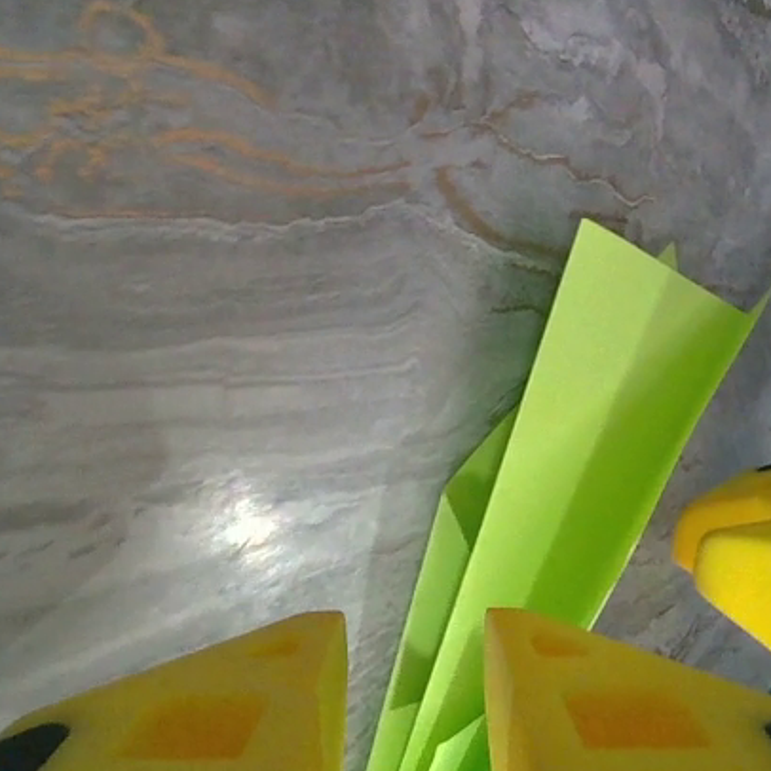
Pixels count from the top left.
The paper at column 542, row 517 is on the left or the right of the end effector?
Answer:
right
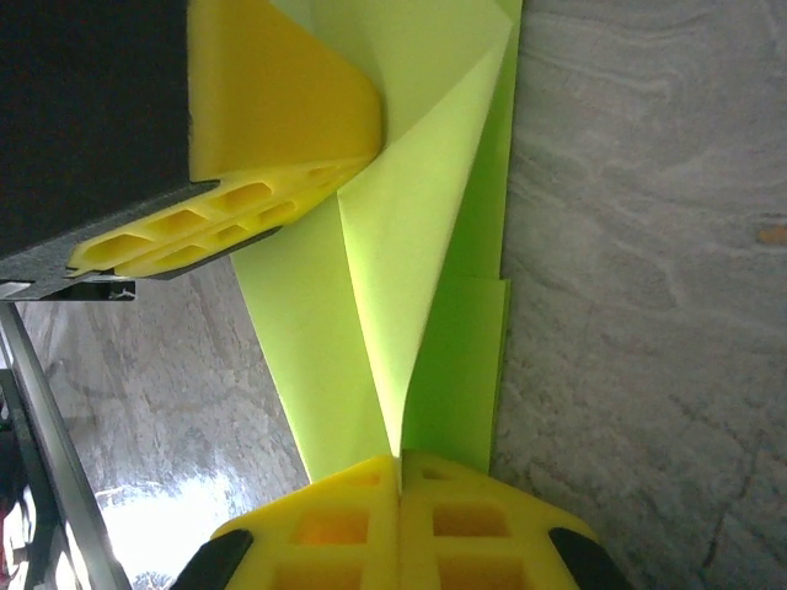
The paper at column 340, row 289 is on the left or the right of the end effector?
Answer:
left
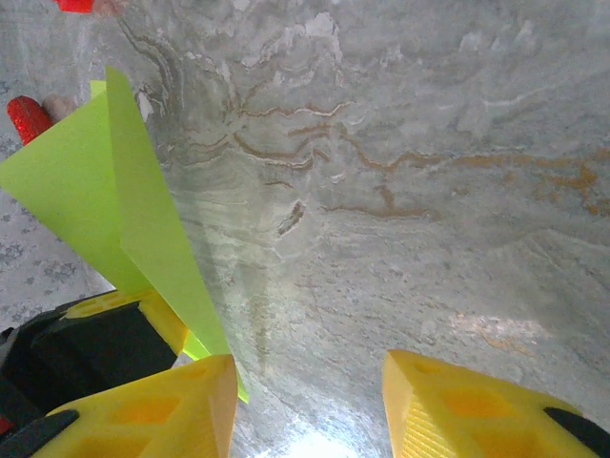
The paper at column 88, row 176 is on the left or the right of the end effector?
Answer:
left
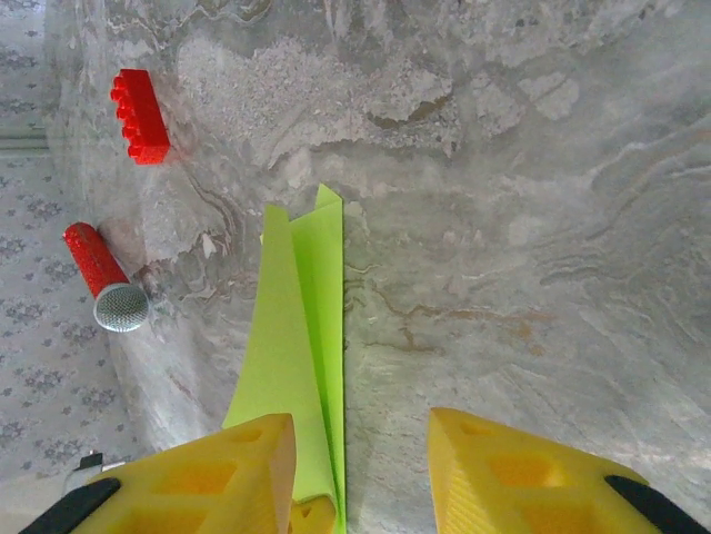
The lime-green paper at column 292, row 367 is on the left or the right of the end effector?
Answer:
left
